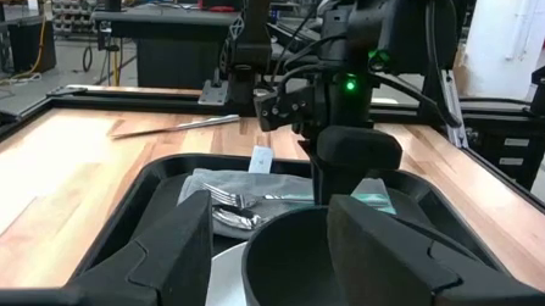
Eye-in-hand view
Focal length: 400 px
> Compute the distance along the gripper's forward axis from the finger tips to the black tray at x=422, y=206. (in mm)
327 mm or so.
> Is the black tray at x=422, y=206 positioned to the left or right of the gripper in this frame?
Right, that's it.
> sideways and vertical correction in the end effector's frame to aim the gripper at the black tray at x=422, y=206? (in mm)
Move 217 mm to the right and 185 mm down.
